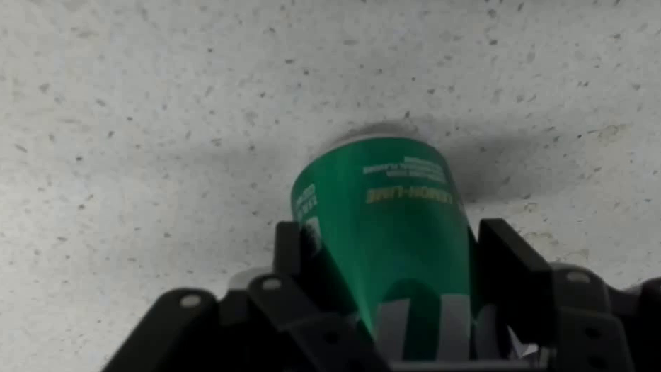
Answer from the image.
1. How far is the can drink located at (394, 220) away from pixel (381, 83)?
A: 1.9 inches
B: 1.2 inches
A
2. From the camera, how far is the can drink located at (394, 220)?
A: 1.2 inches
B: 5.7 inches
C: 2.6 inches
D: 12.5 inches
B
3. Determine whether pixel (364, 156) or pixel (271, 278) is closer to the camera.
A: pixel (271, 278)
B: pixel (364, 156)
A
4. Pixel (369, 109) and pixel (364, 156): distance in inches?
0.9 inches
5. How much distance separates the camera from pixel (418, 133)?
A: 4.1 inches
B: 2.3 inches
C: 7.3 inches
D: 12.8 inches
C
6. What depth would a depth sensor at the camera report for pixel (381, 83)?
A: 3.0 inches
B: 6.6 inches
B
